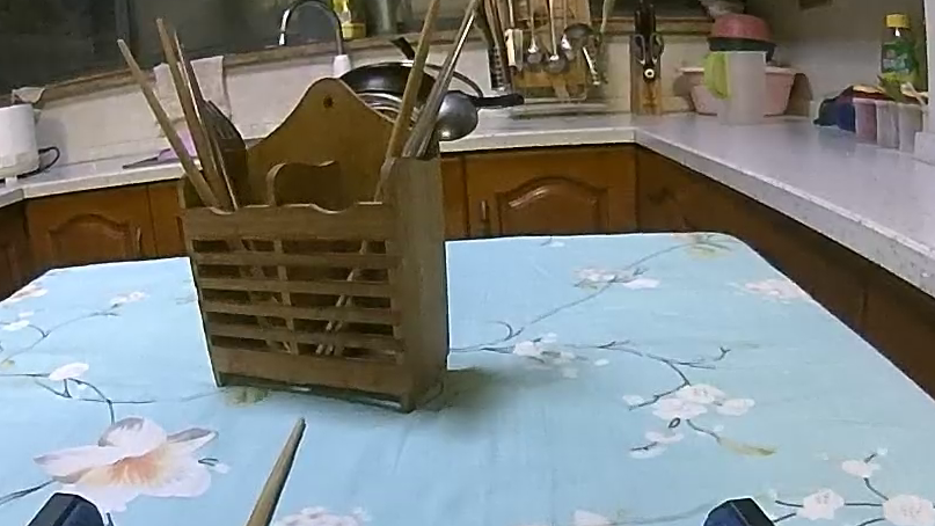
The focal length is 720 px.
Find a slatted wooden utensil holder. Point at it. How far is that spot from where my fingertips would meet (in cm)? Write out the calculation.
Where the fingertips would meet: at (403, 490), depth ≈ 12.9 cm
Slatted wooden utensil holder: at (309, 296), depth ≈ 40.5 cm
Ahead = object depth − fingertip depth = 40.5 − 12.9 = 27.6 cm
Right of the fingertips ≈ -5.1 cm
Down from the fingertips ≈ -3.5 cm
Straight-line distance = √(ahead² + right² + down²) = √(27.6² + (-5.1)² + (-3.5)²) = 28.3 cm
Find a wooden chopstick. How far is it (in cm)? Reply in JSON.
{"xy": [187, 160], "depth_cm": 41.9}
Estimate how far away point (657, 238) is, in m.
0.695
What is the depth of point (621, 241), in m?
0.687
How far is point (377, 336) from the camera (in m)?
0.394
